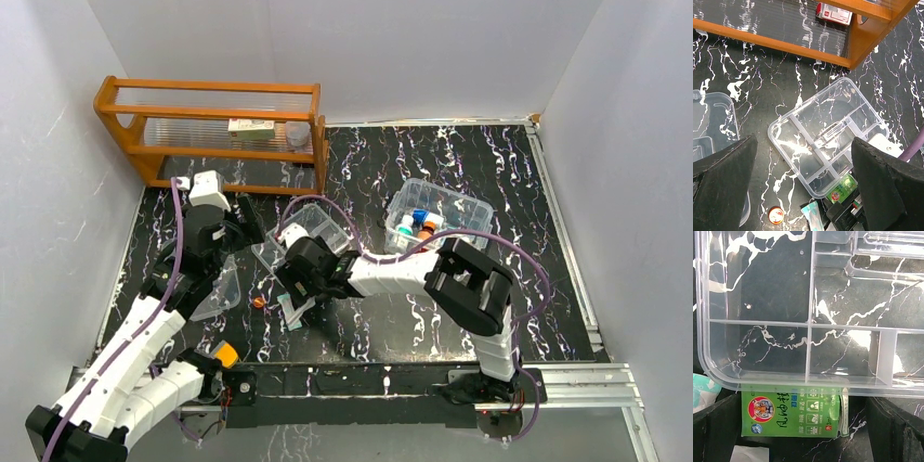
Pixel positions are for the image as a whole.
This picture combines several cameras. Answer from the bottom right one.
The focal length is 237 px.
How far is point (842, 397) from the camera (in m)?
0.136
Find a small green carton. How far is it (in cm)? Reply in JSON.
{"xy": [789, 412], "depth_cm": 13.4}
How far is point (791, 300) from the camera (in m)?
0.143
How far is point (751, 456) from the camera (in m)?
0.147
